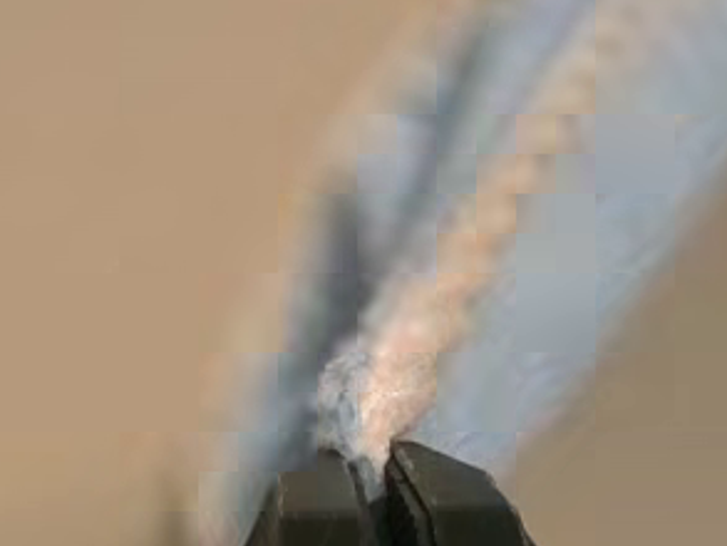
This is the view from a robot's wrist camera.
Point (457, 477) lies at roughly 8.3 cm from the camera.
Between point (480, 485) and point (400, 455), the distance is 0.9 cm.
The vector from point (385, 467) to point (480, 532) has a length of 1.5 cm.
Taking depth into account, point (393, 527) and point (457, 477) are 0.7 cm apart.
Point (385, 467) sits 8.7 cm from the camera.
